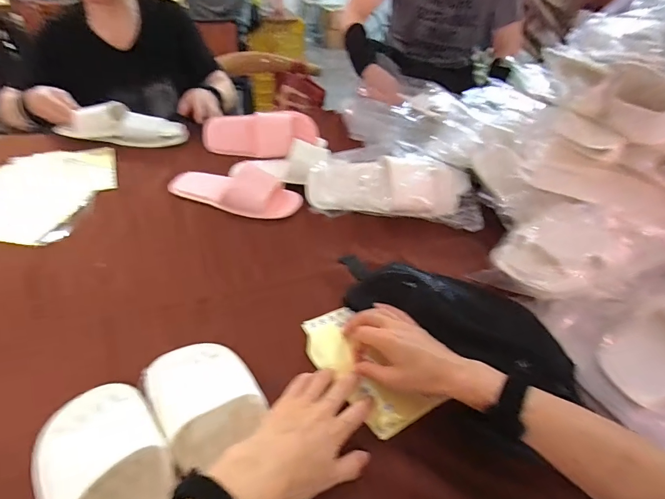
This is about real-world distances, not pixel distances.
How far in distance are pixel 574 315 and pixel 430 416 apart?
23.6 centimetres

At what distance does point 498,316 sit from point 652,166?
13.85 inches

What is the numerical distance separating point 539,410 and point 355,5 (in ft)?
3.88

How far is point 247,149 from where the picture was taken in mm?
800

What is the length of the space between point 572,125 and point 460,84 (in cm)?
87.4

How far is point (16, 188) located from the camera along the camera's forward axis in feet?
2.11

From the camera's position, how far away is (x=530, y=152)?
0.62 metres

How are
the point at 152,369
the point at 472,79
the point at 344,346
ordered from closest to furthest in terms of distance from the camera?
the point at 152,369 < the point at 344,346 < the point at 472,79

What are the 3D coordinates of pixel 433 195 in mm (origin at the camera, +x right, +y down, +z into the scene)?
(184, -98, 682)

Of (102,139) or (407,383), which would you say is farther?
(102,139)

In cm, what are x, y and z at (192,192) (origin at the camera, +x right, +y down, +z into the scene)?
(-25.4, -10.4, 68.1)

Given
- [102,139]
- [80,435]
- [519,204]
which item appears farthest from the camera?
[102,139]

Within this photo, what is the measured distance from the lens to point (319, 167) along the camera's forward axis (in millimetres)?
700

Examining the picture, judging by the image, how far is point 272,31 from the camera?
2375 millimetres

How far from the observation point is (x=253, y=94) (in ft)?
7.94

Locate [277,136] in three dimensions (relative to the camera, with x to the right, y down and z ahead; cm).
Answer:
(-11.5, -23.8, 78.4)

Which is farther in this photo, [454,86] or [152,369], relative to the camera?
[454,86]

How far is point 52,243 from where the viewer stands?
1.846ft

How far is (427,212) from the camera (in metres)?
0.66

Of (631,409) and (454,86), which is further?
(454,86)

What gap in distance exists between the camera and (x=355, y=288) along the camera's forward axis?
1.732 feet

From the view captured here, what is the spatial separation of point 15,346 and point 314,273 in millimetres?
373

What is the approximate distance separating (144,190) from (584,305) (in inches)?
28.44
